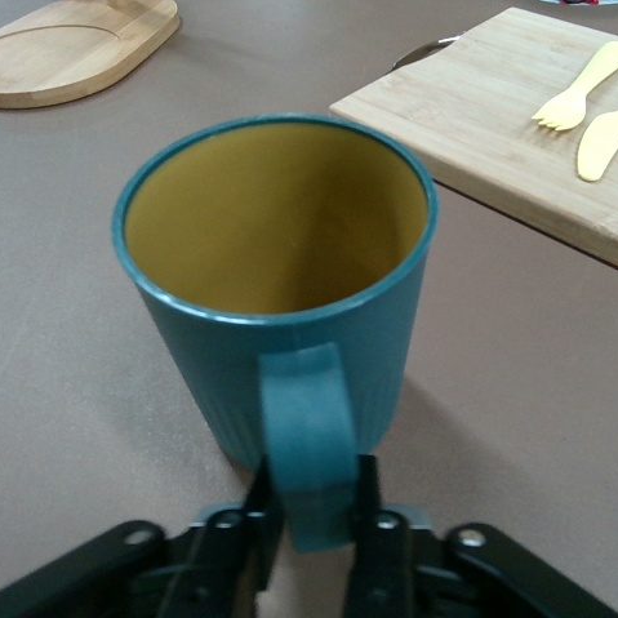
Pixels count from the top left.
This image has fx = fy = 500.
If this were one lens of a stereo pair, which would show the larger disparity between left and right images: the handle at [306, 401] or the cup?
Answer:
The handle.
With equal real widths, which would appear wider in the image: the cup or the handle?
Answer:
The handle.
